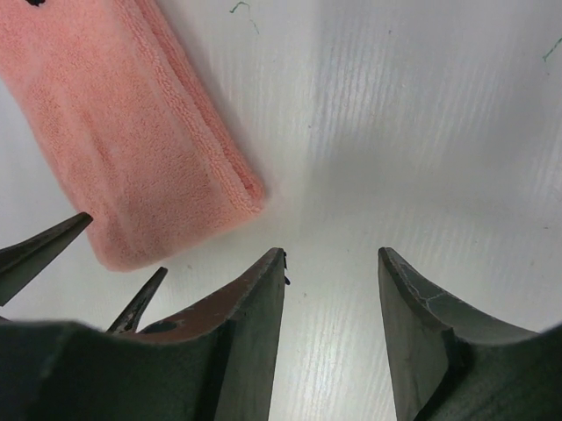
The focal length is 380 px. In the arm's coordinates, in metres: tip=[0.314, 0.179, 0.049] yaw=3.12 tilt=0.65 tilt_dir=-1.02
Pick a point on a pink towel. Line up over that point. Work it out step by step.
Pink towel: pixel (151, 170)
Going straight down, the gripper lands at: (364, 217)
Error right in the image ≈ -0.121 m
Error up in the image ≈ 0.015 m
Image right, in the arm's axes = (cos(yaw), sin(yaw)) = (cos(3.12), sin(3.12)) = (-1.000, 0.022)
Image up, in the arm's axes = (-sin(yaw), cos(yaw)) = (-0.022, -1.000)
Move = error right × image right + error up × image up = -0.121 × (-1.000, 0.022) + 0.015 × (-0.022, -1.000) = (0.121, -0.018) m
New position = tip + move = (0.314, 0.179) + (0.121, -0.018) = (0.435, 0.161) m
Distance to move = √(0.121² + (-0.018)²) = 0.122 m
Lined up already (within 0.02 m)? 0.122 ≥ 0.02, so no
